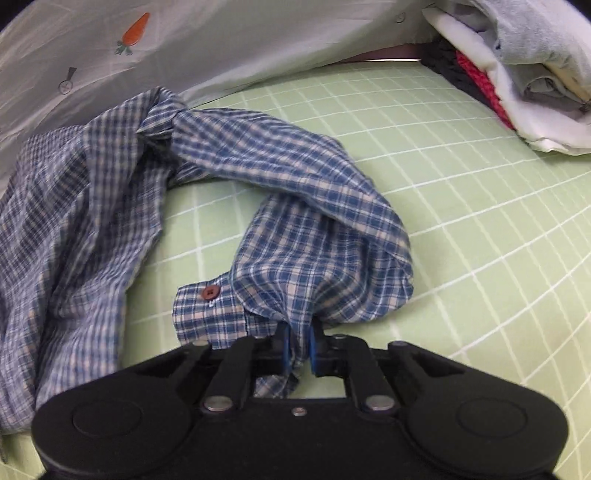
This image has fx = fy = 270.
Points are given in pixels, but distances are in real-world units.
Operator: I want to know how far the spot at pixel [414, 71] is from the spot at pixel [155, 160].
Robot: 43.0 cm
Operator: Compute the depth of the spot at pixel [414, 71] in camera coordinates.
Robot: 36.9 cm
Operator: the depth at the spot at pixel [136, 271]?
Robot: 19.0 cm
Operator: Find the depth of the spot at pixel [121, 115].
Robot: 17.9 cm
